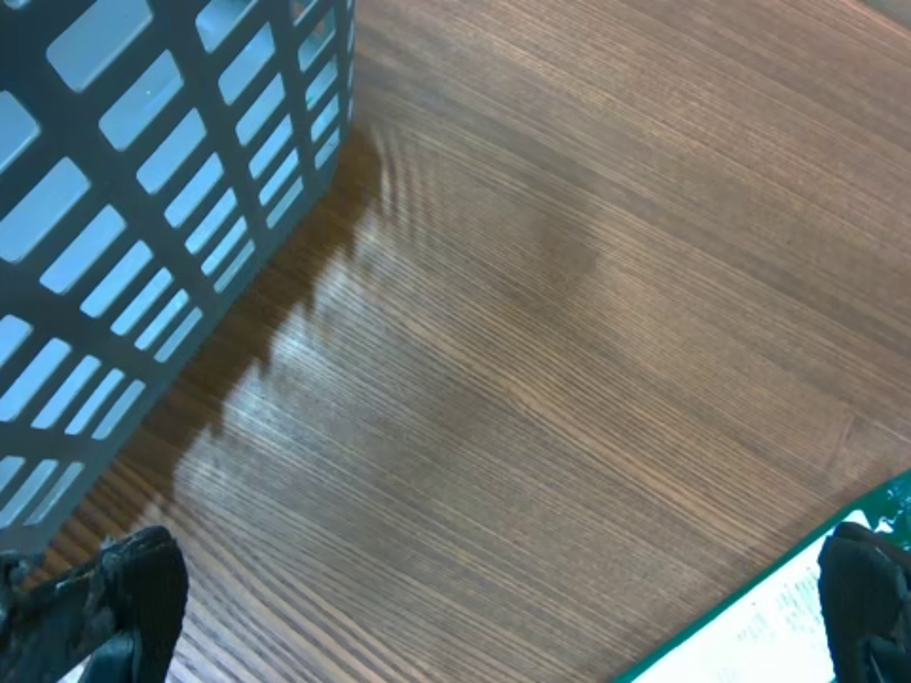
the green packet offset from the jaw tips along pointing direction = 13 centimeters
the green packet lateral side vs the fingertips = right
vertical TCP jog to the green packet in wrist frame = 18 centimeters down
